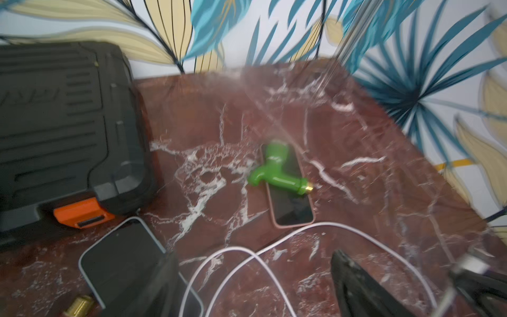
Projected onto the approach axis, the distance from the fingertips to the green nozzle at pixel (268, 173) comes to 19.2 cm.
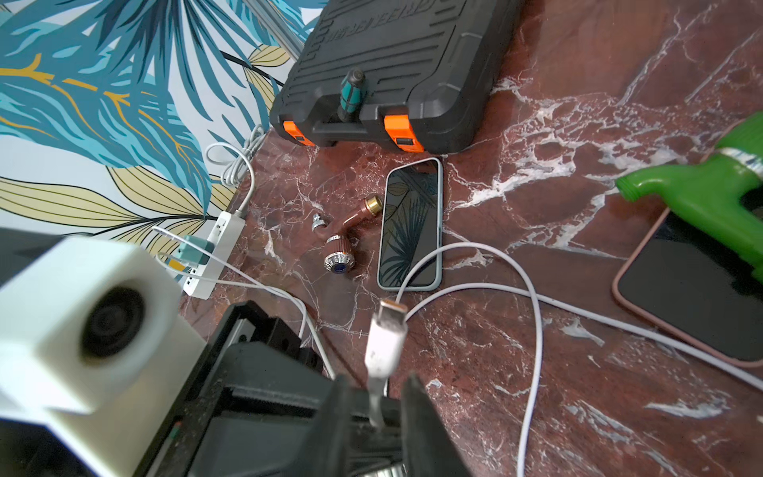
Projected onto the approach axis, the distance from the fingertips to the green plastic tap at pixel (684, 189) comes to 11.2 cm.
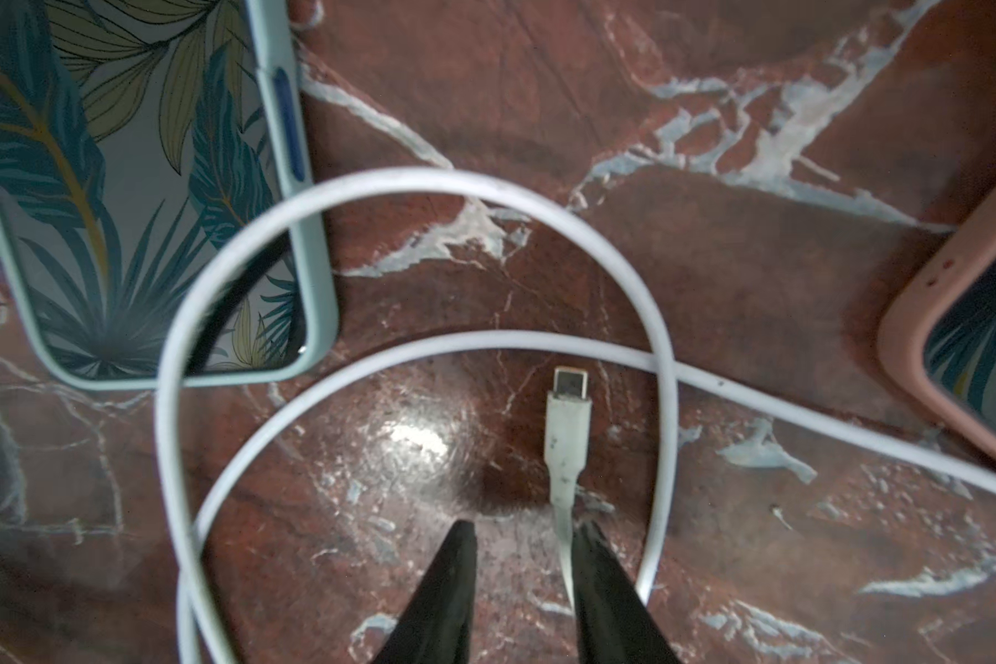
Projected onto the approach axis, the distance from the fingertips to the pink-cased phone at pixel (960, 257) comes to 1.6 cm.
